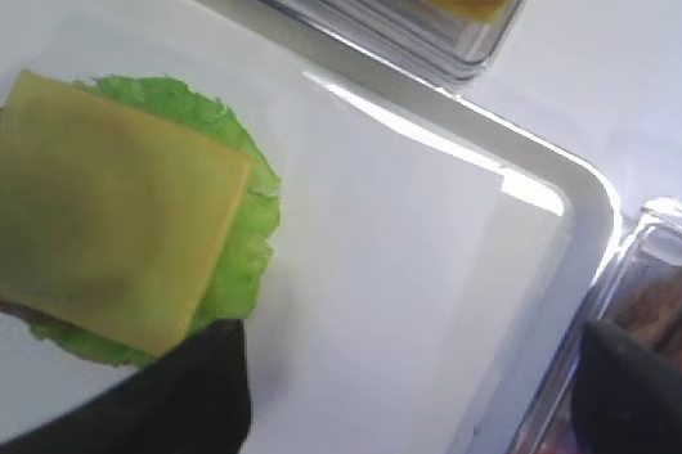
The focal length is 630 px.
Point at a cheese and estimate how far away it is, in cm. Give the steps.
Location: (121, 199)
Edge pixels: (61, 319), (138, 111)
Span in the image = √((138 − 61)² + (319 − 111)²) = 222 px
Actual span ≈ 8.2 cm
Depth = focal length × actual span ÷ span in the image = 630 × 8.2 ÷ 222 = 23.3 cm
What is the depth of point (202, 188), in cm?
23.5
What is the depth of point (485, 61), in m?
0.247
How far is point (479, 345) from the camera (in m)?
0.288
